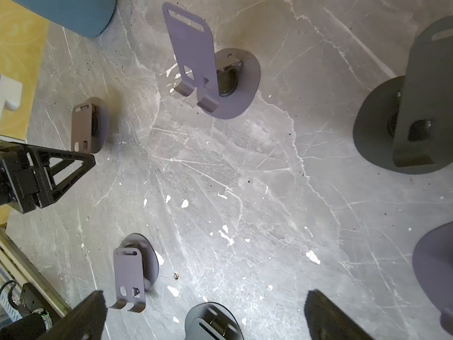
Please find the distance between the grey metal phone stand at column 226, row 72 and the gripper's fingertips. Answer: Distance is 9.2 in.
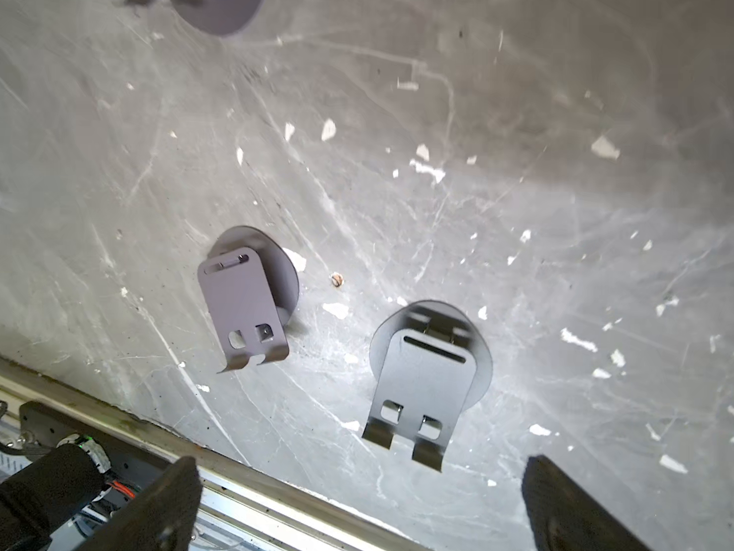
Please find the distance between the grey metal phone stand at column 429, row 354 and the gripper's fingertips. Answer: Distance is 5.3 in.
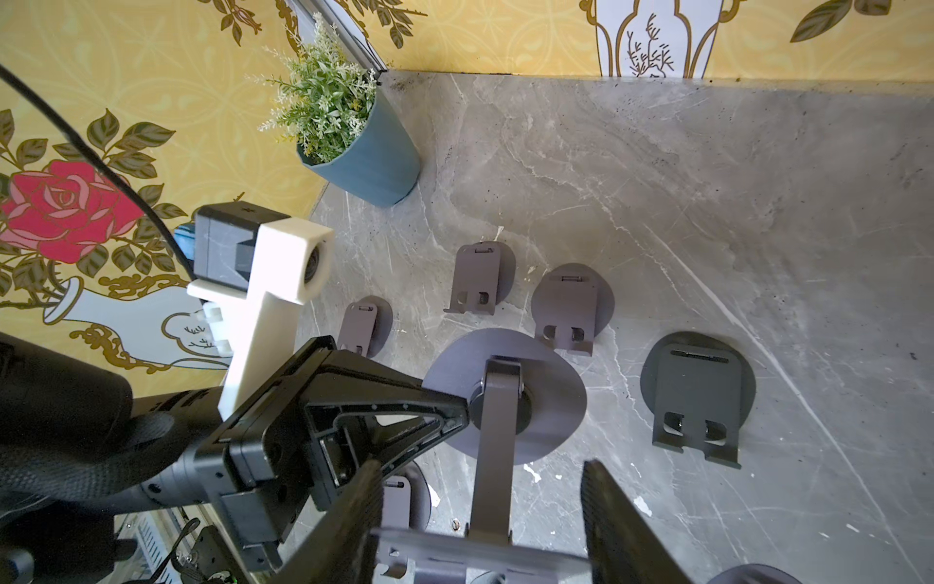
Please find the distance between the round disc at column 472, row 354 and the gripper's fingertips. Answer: Distance is 2.9 in.
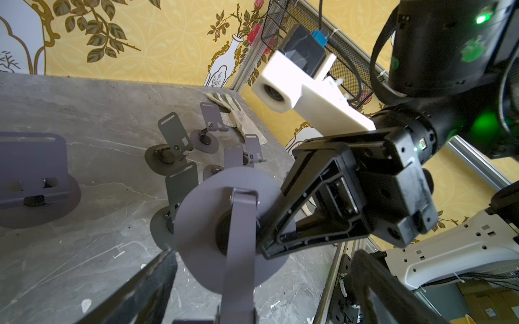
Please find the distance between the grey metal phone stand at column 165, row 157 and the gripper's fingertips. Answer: Distance is 15.0 in.
